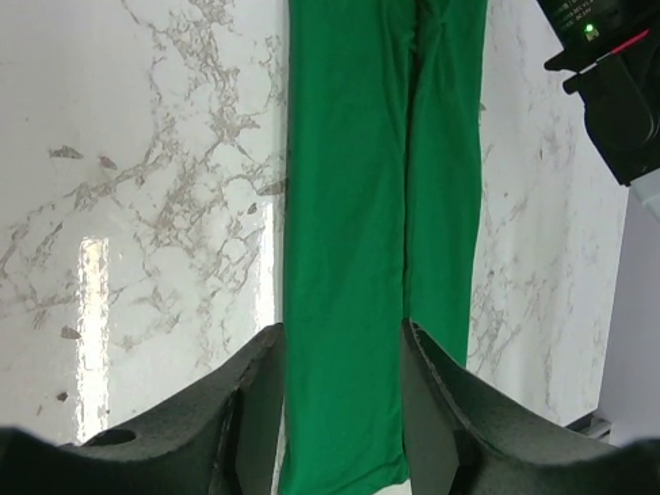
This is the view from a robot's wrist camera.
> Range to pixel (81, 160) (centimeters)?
27.1 cm
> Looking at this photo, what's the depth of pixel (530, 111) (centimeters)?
55.0 cm
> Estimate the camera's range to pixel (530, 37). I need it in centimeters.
53.4 cm
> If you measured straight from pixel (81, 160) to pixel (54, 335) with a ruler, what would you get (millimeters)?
90 mm
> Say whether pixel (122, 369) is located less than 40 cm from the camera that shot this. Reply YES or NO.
YES
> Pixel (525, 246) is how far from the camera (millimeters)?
580 mm
